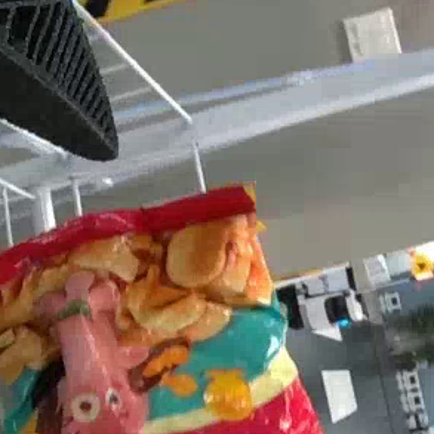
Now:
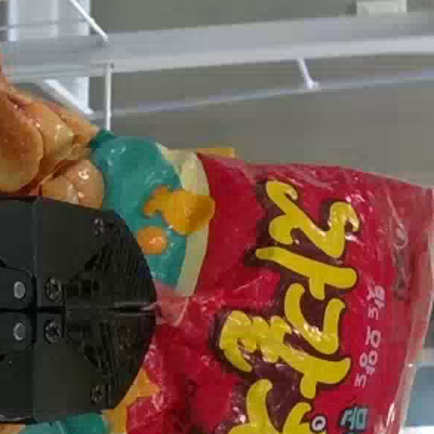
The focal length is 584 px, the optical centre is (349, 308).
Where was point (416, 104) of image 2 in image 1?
[422, 107]
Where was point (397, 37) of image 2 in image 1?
out of view
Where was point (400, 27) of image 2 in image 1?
out of view
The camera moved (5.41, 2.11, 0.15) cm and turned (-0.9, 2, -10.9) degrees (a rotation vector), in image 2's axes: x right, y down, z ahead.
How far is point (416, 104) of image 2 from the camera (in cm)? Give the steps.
In image 1: (422, 107)
Lens distortion: small
With the camera's turn undone = (422, 107) rotated by (0.9, -2, 10.9) degrees = (439, 113)
Parallax in x = 439 − 416 = 23 px
Pixels from centre = 439 − 349 = 90 px
Depth = (focal length × move right − pixels from centre × move ahead) ÷ parallax = (584 × 5.41 − 90 × 0.15) ÷ 23 = (3159.44 − 13.5) ÷ 23 = 3145.94 ÷ 23 = 136.8 cm
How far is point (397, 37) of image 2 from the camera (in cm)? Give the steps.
In image 1: out of view, so can't triangulate
Depth by eye ≈ 30.9 cm
